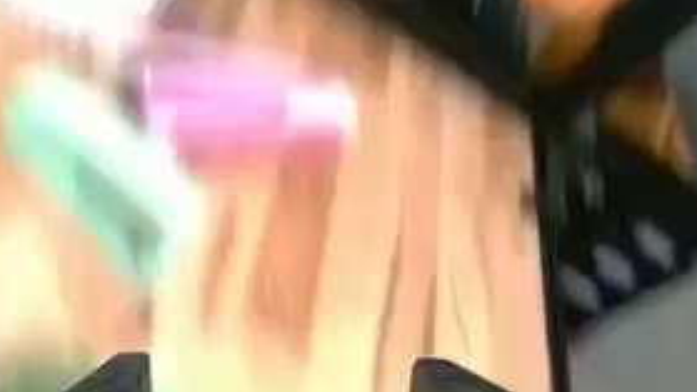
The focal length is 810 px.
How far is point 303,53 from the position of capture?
2.032 feet

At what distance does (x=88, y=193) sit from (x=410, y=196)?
0.264m

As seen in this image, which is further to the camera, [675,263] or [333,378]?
[675,263]

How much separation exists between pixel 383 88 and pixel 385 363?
0.254 metres

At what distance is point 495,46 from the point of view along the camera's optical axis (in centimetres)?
76.8

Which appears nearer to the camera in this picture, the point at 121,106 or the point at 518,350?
the point at 121,106

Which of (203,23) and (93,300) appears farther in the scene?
(203,23)

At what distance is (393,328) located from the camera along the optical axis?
1.649 ft

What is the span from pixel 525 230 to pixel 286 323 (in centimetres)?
27.1

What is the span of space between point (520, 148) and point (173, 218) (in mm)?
428

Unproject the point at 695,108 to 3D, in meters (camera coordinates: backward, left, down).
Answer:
(-0.841, -0.316, -0.079)

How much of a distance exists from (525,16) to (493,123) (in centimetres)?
12.2

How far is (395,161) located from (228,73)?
162mm

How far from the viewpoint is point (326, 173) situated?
21.69 inches

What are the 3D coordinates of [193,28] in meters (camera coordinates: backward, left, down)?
(-0.556, 0.107, -0.115)

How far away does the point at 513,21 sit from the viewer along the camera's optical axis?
0.787 meters

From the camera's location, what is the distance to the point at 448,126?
684 mm

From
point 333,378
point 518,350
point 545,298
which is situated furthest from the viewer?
point 545,298

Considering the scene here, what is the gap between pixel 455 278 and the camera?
56.9 centimetres

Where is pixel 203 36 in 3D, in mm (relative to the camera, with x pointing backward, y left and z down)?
(-556, 100, -109)

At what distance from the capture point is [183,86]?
18.47 inches

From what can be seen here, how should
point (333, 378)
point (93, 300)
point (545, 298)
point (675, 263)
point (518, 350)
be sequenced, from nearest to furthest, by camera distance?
point (93, 300), point (333, 378), point (518, 350), point (545, 298), point (675, 263)

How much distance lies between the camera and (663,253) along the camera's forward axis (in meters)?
0.822
